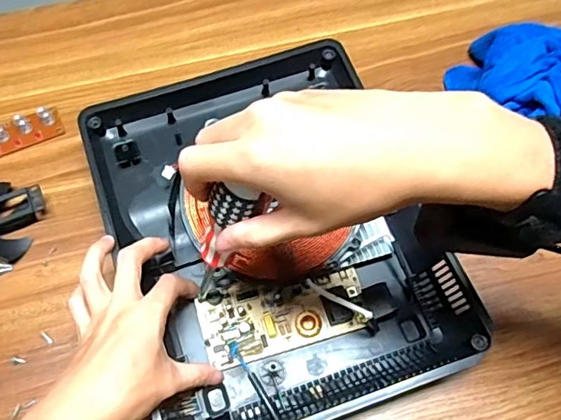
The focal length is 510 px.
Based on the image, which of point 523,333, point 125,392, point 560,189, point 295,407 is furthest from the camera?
point 523,333

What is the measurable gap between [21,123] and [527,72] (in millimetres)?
509

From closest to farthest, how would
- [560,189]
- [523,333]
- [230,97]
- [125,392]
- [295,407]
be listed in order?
[560,189] < [125,392] < [295,407] < [523,333] < [230,97]

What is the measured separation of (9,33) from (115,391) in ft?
1.569

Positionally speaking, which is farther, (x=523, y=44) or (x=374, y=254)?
(x=523, y=44)

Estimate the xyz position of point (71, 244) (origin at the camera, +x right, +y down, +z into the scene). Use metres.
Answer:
(-0.206, 0.034, 0.491)

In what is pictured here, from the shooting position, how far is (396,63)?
1.953 feet

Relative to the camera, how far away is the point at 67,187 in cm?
51.5

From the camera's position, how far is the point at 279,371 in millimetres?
425

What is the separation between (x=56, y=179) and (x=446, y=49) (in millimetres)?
454

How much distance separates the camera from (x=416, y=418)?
428 mm

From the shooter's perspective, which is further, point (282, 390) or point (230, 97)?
point (230, 97)

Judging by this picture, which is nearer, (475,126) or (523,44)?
(475,126)

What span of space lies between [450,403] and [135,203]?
333mm

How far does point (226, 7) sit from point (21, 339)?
44.1 centimetres

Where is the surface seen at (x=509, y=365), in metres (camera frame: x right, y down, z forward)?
(0.200, 0.138, 0.449)

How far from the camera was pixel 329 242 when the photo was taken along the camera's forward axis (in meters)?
0.440

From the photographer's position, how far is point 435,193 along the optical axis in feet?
0.821

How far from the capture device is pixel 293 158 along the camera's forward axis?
0.815ft

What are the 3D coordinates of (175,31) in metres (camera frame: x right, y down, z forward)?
(-0.126, -0.211, 0.614)

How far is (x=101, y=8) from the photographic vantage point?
0.625 m

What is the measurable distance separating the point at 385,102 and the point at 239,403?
0.274 m

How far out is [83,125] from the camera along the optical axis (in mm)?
485
